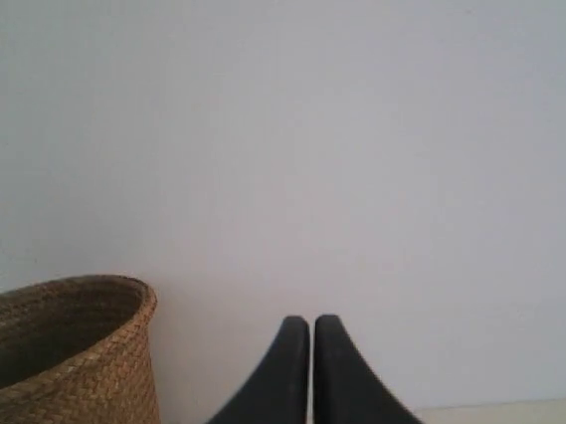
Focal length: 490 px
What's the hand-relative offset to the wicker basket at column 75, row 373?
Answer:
The fingertips need to go 20.0 cm left, 19.7 cm down and 24.5 cm forward.
